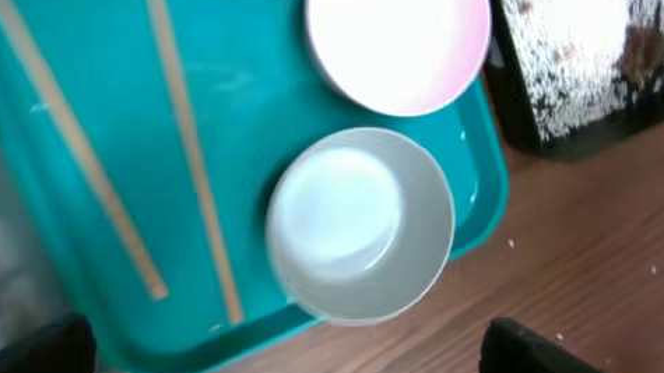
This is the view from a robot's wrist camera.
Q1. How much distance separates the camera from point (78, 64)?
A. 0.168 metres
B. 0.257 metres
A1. B. 0.257 metres

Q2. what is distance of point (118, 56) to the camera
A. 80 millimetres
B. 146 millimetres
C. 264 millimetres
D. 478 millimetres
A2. C. 264 millimetres

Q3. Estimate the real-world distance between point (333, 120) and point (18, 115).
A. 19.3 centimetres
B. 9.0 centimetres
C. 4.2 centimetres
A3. A. 19.3 centimetres

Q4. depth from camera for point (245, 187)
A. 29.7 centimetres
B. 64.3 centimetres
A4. A. 29.7 centimetres

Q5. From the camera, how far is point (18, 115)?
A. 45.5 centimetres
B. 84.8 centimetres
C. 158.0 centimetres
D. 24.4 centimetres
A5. D. 24.4 centimetres

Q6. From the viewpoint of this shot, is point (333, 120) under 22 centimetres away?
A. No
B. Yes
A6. A. No

